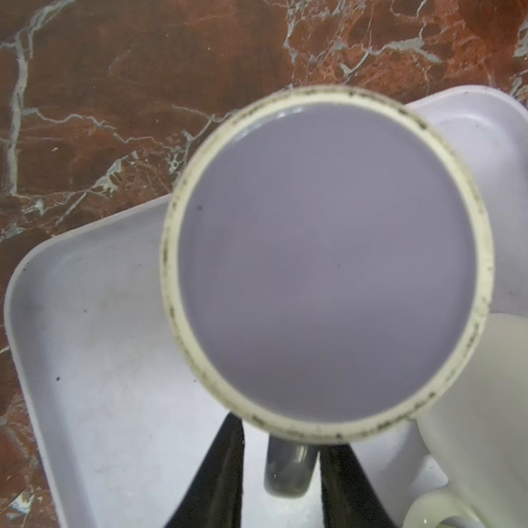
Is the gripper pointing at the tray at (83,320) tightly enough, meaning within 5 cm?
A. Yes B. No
B

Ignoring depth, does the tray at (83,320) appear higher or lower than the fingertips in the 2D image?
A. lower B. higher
B

